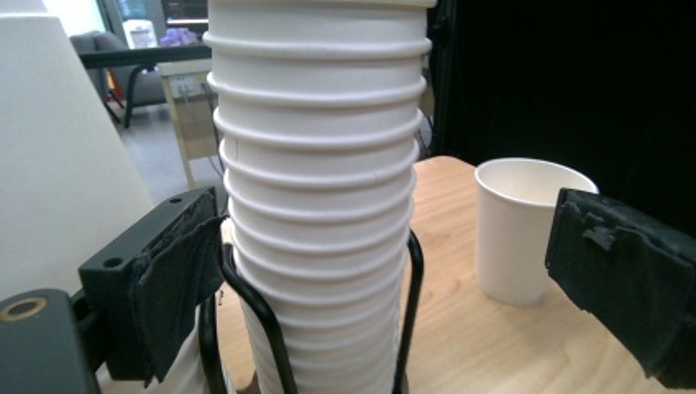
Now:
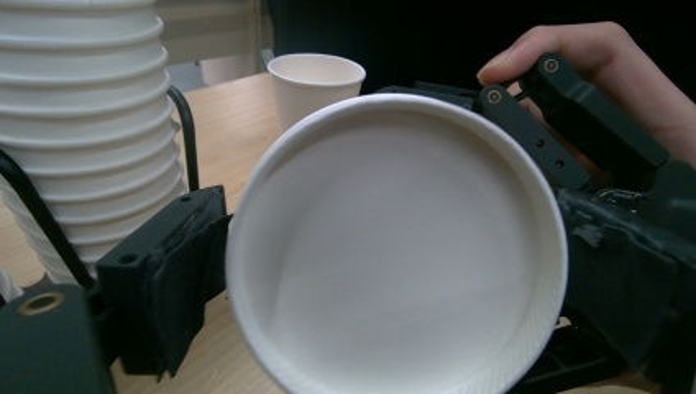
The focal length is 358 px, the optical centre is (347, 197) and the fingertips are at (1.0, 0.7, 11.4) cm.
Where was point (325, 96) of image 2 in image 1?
[544, 218]
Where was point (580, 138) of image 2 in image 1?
out of view
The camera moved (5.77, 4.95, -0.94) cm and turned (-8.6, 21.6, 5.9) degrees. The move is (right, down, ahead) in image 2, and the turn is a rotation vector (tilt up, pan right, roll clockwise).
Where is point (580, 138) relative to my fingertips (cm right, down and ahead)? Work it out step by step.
Match in image 1: out of view, so can't triangulate
Depth ≈ 13.3 cm
Right of the camera = (x - centre x) * depth / focal length = (580 - 347) * 13.3 / 358 = 8.7 cm
Down from the camera = (y - centre y) * depth / focal length = (138 - 197) * 13.3 / 358 = -2.2 cm
Offset = (right, down, depth) - fingertips = (8.7, -2.2, 13.3) - (1.0, 0.7, 11.4) = (7.7, -2.9, 1.9) cm
Would the fingertips close on that exact spot? no
